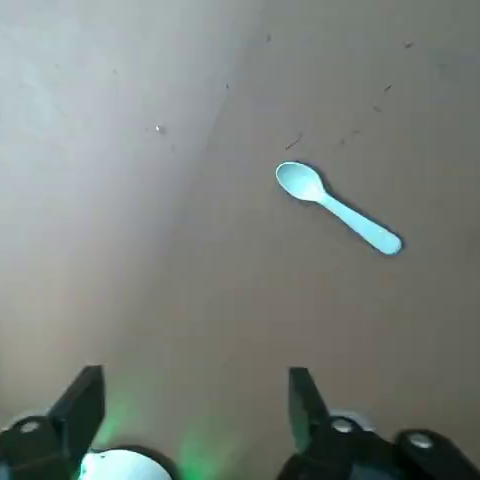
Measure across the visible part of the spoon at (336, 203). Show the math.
Actual size ≈ 15.6 cm
Opposite edges: (278, 167), (401, 244)
Size in the image = √((401 − 278)² + (244 − 167)²) = 145 px
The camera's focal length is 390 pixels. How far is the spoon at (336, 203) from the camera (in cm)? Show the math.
Distance = focal length × actual size / size in the image = 390 × 15.6 / 145 = 42.0 cm
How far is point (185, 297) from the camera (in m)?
0.499
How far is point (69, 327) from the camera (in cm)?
55.5
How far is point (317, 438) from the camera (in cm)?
9.8
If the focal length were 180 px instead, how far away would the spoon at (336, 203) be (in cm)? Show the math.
Distance = focal length × actual size / size in the image = 180 × 15.6 / 145 = 19.4 cm
